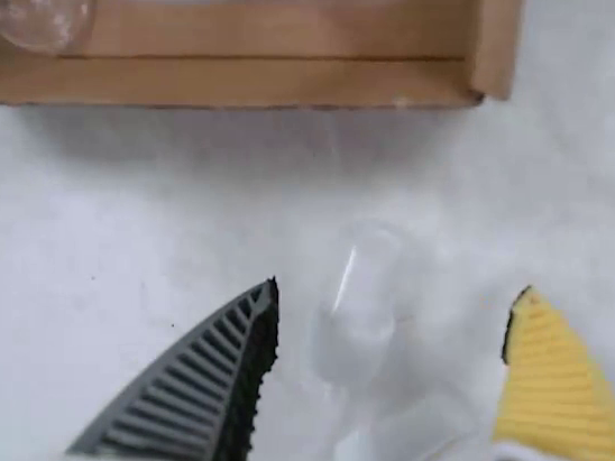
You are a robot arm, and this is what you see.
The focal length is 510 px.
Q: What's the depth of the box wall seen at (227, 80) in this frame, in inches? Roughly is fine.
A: About 5 in.
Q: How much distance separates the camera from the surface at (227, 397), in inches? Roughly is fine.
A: Approximately 4 in.
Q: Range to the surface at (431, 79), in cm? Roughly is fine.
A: I'd estimate 11 cm.
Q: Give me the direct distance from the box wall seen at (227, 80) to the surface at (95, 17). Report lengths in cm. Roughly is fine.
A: Looks like 6 cm.
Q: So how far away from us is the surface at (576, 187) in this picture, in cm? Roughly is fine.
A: That's 13 cm.
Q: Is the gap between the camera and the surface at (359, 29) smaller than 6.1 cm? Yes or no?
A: no
